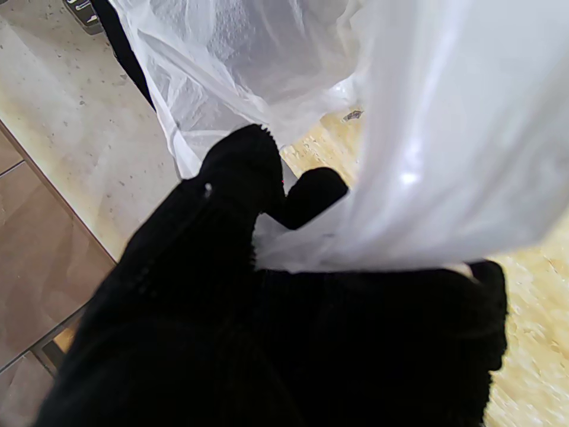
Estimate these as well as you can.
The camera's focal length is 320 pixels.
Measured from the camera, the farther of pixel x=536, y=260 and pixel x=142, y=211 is pixel x=142, y=211.
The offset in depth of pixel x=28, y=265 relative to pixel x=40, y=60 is -2.9 in.
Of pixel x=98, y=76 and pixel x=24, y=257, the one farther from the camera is pixel x=98, y=76.
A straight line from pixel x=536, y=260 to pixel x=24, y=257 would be 23.1 in long.
